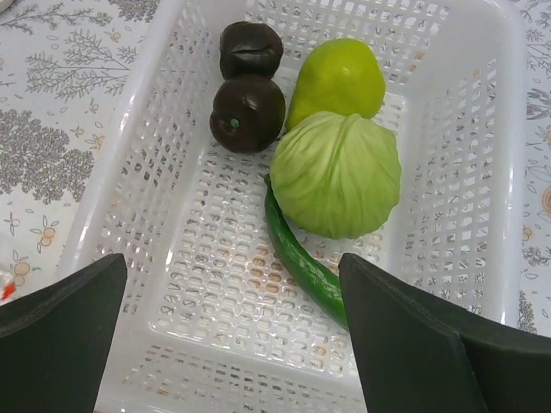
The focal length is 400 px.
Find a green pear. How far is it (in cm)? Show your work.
Location: (340, 73)
Edge pixels: (295, 87), (381, 74)
Apparent span = √((381 - 295)² + (87 - 74)²) = 87 px
Real span ≈ 7.0 cm
Distance = focal length × real span / apparent span = 400 × 7.0 / 87 = 32.2 cm
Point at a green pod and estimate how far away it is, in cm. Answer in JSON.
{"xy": [300, 259], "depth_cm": 30.7}
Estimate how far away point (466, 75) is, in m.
0.316
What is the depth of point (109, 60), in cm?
38.9
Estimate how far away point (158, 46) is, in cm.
27.4
